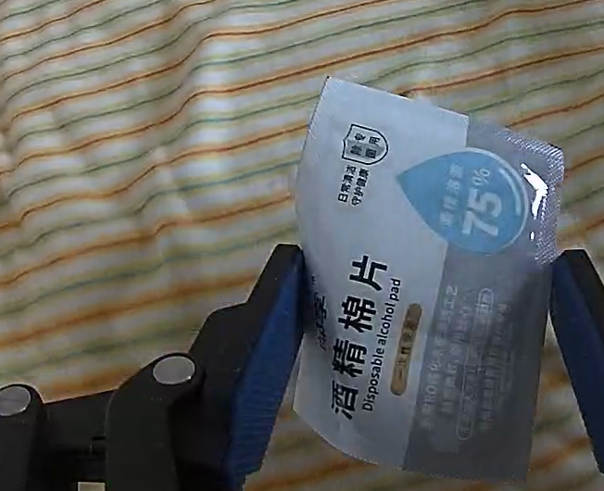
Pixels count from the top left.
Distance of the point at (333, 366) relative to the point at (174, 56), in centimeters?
10.8 cm

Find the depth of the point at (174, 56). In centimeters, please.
16.7 cm

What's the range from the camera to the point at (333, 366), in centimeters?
11.0 cm

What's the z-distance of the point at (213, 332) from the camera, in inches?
3.8 in

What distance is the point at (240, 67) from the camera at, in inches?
6.4 in

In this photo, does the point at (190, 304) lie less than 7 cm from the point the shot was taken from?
no

